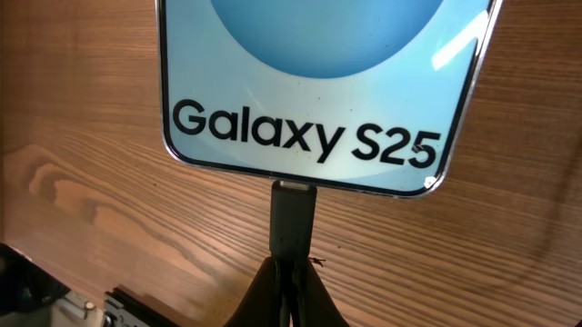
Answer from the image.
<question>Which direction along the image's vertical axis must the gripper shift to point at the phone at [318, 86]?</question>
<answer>Up.</answer>
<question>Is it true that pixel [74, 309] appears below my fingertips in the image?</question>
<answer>Yes.</answer>
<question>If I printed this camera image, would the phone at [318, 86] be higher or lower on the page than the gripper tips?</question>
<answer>Higher.</answer>
